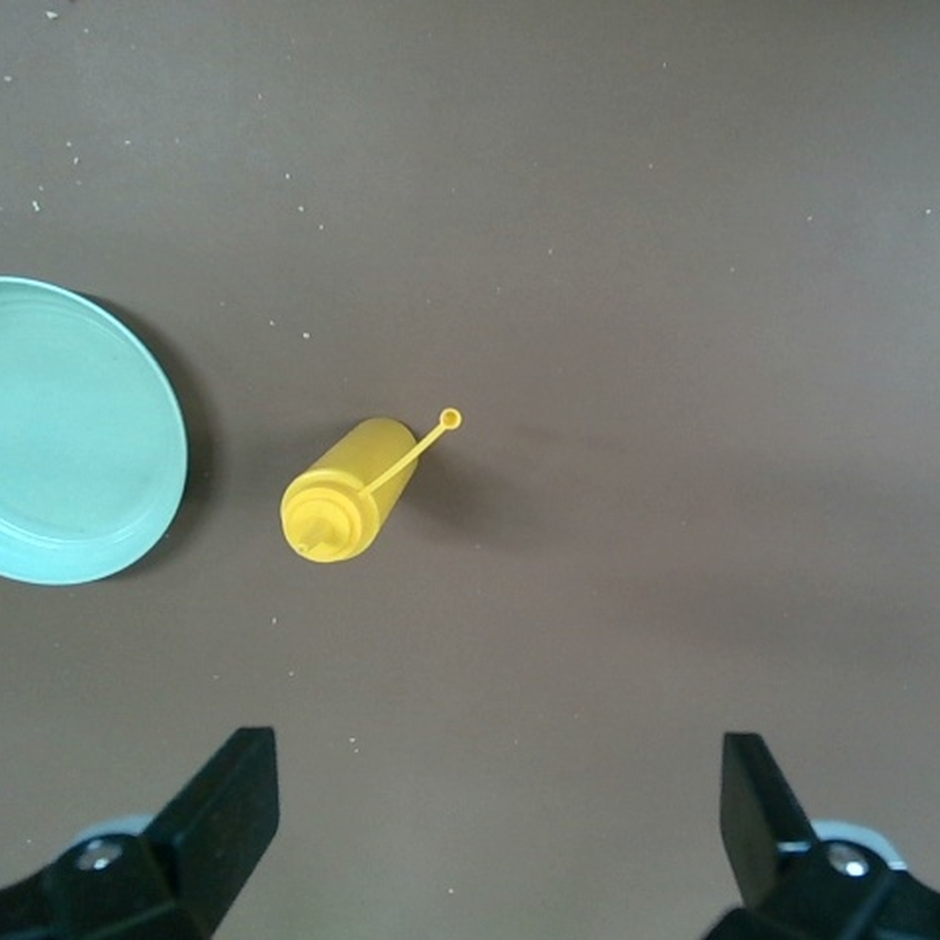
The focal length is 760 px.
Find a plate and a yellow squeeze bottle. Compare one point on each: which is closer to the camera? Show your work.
Plate: pixel (53, 416), depth ≈ 49.3 cm
Yellow squeeze bottle: pixel (337, 508), depth ≈ 35.6 cm
Compare the depths: 35.6 < 49.3
Answer: yellow squeeze bottle
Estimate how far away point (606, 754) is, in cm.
56.0
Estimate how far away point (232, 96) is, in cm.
44.7
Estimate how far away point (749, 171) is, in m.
0.456
